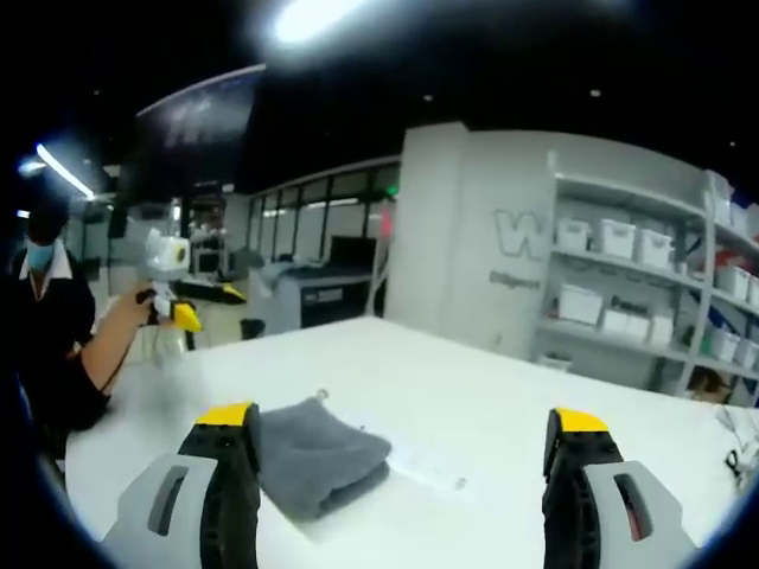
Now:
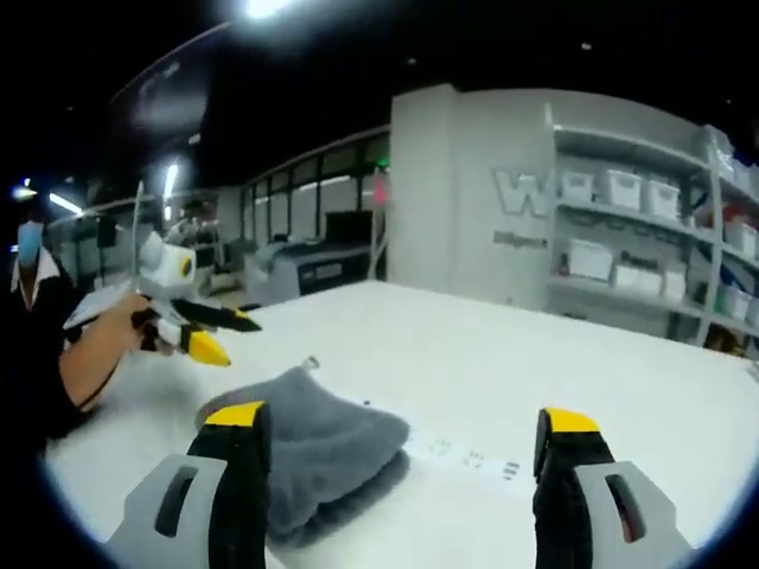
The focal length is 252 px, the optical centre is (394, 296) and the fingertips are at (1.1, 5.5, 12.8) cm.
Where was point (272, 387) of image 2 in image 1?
[290, 411]
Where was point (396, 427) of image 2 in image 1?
[383, 446]
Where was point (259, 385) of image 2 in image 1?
[279, 410]
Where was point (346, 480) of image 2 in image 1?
[335, 481]
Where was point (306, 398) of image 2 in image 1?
[315, 420]
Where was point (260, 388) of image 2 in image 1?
[279, 412]
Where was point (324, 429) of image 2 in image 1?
[323, 442]
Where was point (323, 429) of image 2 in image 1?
[322, 442]
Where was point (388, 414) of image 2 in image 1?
[378, 436]
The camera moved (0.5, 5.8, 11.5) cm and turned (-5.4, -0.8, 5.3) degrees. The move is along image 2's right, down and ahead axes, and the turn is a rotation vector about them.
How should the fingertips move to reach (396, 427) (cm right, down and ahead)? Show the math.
In image 1: (383, 446)
Lens distortion: too large to triangulate
Depth by eye ≈ 22.4 cm
Right of the camera ≈ 0.2 cm
Down from the camera ≈ 12.9 cm
Offset = (right, down, depth) − fingertips = (0.2, 12.9, 22.4) − (1.1, 5.5, 12.8) = (-0.9, 7.4, 9.6) cm
Would the fingertips close on that exact spot? no
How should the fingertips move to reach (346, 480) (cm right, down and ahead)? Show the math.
In image 1: (335, 481)
Lens distortion: too large to triangulate
Depth by eye ≈ 16.2 cm
Right of the camera ≈ -3.9 cm
Down from the camera ≈ 15.0 cm
Offset = (right, down, depth) − fingertips = (-3.9, 15.0, 16.2) − (1.1, 5.5, 12.8) = (-5.0, 9.5, 3.4) cm
Would the fingertips close on that exact spot? no
